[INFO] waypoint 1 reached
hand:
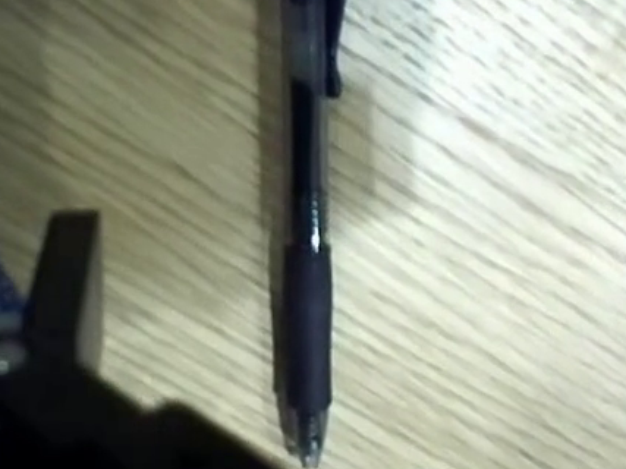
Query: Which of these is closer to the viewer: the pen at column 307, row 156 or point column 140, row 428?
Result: Point column 140, row 428
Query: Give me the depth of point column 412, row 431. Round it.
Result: 0.28 metres
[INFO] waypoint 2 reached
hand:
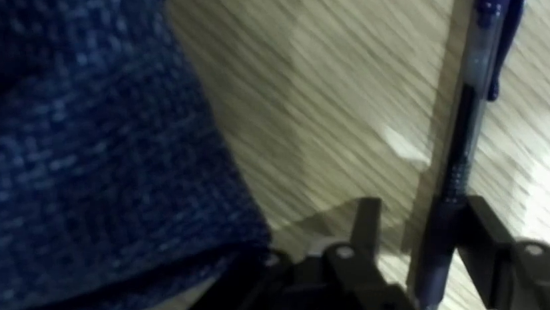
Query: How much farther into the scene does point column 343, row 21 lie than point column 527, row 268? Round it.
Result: 0.04 metres
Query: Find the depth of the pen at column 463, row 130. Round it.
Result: 0.15 metres
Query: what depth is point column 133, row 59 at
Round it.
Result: 0.09 metres
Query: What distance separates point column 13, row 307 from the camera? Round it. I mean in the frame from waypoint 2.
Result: 0.10 metres
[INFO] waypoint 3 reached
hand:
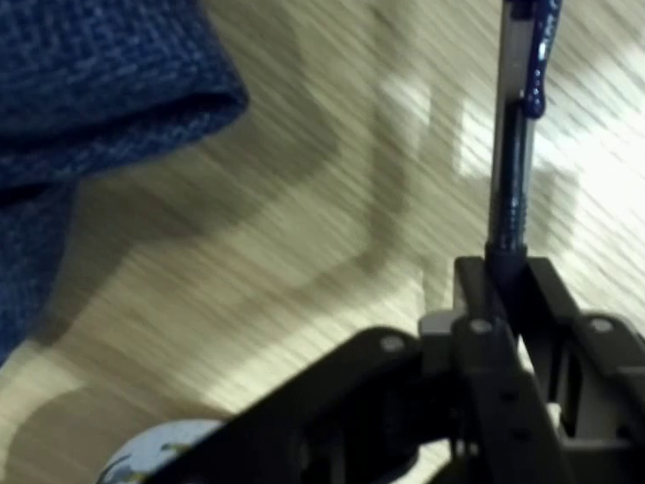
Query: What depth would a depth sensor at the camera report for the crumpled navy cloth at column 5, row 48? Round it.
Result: 0.13 metres
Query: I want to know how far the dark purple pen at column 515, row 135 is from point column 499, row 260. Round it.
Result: 0.03 metres
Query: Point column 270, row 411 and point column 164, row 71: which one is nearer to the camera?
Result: Point column 270, row 411
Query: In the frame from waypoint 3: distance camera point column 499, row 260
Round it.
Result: 0.16 metres
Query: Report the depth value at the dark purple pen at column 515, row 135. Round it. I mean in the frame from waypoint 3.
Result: 0.15 metres
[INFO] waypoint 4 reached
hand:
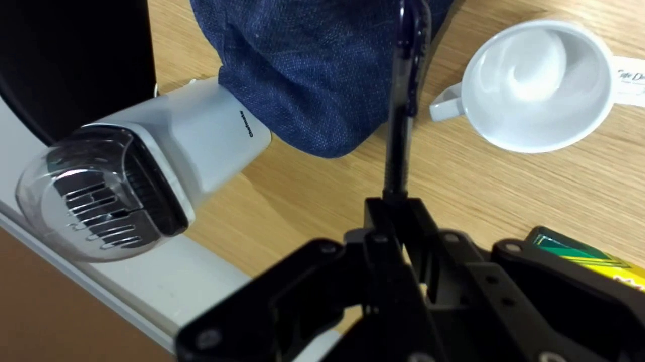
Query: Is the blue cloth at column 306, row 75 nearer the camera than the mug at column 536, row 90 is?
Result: No
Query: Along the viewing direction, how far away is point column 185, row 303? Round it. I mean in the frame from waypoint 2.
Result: 0.18 metres
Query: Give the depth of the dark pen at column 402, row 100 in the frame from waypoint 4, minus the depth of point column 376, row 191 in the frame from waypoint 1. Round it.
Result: -0.11 metres
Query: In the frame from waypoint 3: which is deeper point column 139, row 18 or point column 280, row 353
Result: Point column 280, row 353
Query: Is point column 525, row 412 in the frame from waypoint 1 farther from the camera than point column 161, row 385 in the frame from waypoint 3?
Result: Yes
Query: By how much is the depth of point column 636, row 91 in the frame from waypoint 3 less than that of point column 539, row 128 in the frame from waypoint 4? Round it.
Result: 0.10 metres
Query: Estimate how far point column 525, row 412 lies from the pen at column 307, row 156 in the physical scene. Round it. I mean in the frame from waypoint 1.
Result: 0.09 metres
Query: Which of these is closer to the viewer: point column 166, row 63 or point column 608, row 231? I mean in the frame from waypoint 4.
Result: Point column 608, row 231
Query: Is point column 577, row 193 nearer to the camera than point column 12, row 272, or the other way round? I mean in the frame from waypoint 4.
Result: Point column 577, row 193
